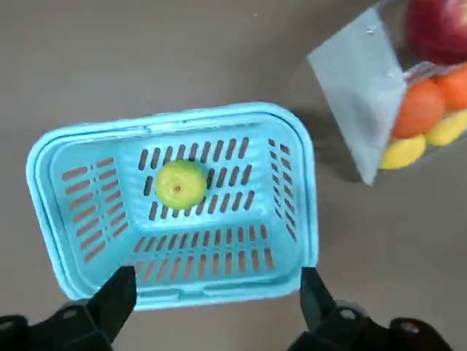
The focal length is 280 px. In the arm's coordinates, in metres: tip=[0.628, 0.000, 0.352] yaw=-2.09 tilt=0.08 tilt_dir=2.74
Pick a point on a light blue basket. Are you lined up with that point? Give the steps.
Light blue basket: at (175, 121)
Going straight down, the gripper lands at: (231, 167)
Gap right in the picture ≈ -0.056 m
Gap up in the picture ≈ 0.080 m
Picture right, in the arm's axes = (cos(yaw), sin(yaw)) = (cos(-2.09), sin(-2.09)) = (-0.496, -0.868)
Picture up, in the arm's axes = (-sin(yaw), cos(yaw)) = (0.868, -0.496)
Move = gap right × picture right + gap up × picture up = -0.056 × (-0.496, -0.868) + 0.080 × (0.868, -0.496) = (0.097, 0.009) m
New position = tip + move = (0.628, 0.000) + (0.097, 0.009) = (0.725, 0.009) m
Length of the move = √(0.097² + 0.009²) = 0.097 m
Lined up (within 0.02 m)? 0.097 ≥ 0.02, so no
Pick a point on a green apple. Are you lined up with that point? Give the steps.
Green apple: at (179, 184)
Going straight down, the gripper lands at: (231, 167)
Gap right in the picture ≈ -0.078 m
Gap up in the picture ≈ -0.016 m
Picture right, in the arm's axes = (cos(yaw), sin(yaw)) = (cos(-2.09), sin(-2.09)) = (-0.496, -0.868)
Picture up, in the arm's axes = (-sin(yaw), cos(yaw)) = (0.868, -0.496)
Move = gap right × picture right + gap up × picture up = -0.078 × (-0.496, -0.868) + (-0.016) × (0.868, -0.496) = (0.025, 0.076) m
New position = tip + move = (0.628, 0.000) + (0.025, 0.076) = (0.653, 0.076) m
Length of the move = √(0.025² + 0.076²) = 0.080 m
Lined up (within 0.02 m)? 0.080 ≥ 0.02, so no
